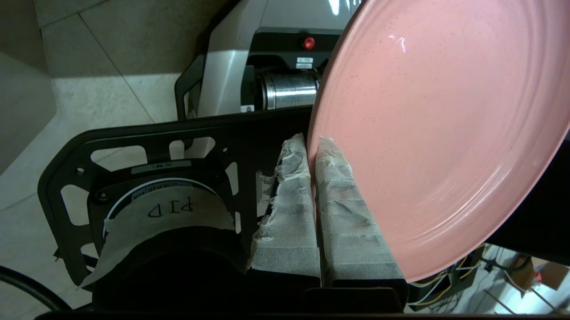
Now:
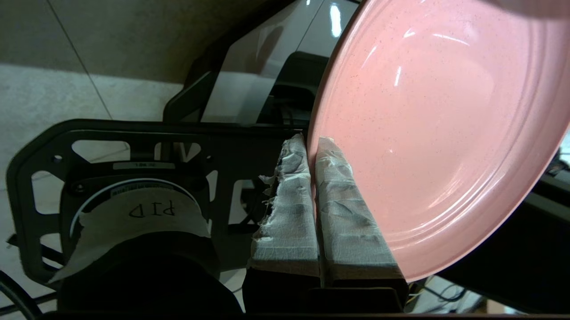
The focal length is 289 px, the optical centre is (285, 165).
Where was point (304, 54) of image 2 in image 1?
[268, 28]
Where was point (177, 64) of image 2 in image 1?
[183, 57]
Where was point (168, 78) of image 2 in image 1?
[178, 69]
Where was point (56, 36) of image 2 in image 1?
[97, 51]
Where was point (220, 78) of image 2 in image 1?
[208, 57]
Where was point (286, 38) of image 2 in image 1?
[250, 19]
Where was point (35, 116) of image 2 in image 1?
[92, 113]
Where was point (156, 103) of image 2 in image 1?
[173, 90]
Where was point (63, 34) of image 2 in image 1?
[101, 50]
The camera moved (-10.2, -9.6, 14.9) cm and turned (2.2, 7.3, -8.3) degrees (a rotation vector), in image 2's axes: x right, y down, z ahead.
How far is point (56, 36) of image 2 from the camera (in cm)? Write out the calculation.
Same point in image 1: (97, 51)
Lens distortion: small
With the camera's turn undone = (97, 51) rotated by (-2.2, -7.3, 8.3) degrees = (64, 23)
Disparity in y = 23 - 36 = -13 px
Pixels from centre = 23 - 165 = -142 px
Depth = (focal length · move down - pixels from centre · move ahead) / disparity = (289 · (-9.6) - (-142) · 14.9) / (-13) = (-2774.4 - (-2115.8)) / (-13) = -658.6 / (-13) = 50.7 cm
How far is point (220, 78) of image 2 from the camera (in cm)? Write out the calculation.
Same point in image 1: (208, 57)
Lens distortion: small
With the camera's turn undone = (208, 57) rotated by (-2.2, -7.3, 8.3) degrees = (185, 53)
Disparity in x = 185 - 220 = -35 px
Pixels from centre = 185 - 285 = -100 px
Depth = (focal length · move right - pixels from centre · move ahead) / disparity = (289 · (-10.2) - (-100) · 14.9) / (-35) = (-2947.8 - (-1490)) / (-35) = -1457.8 / (-35) = 41.7 cm
